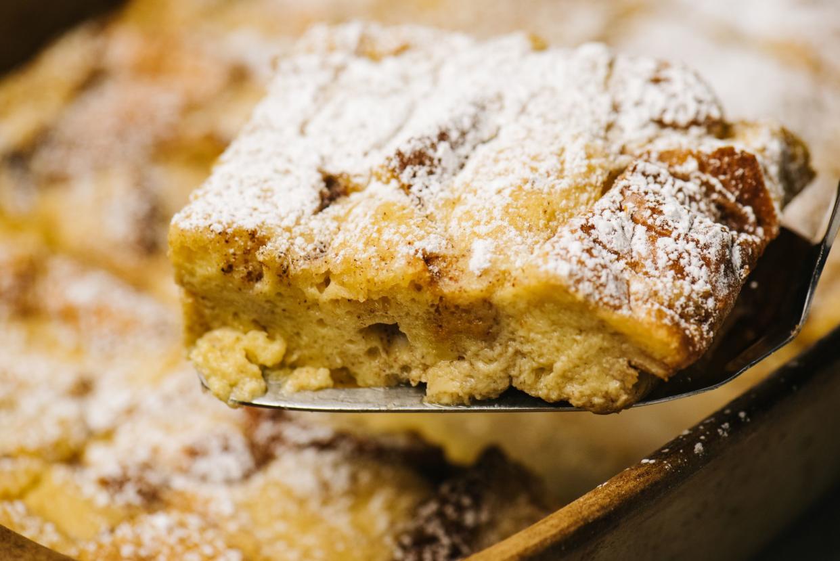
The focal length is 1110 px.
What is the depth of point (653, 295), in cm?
14.7
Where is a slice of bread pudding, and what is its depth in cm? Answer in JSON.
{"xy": [477, 220], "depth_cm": 15.7}
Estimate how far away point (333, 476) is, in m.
0.196
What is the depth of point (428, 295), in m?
0.154
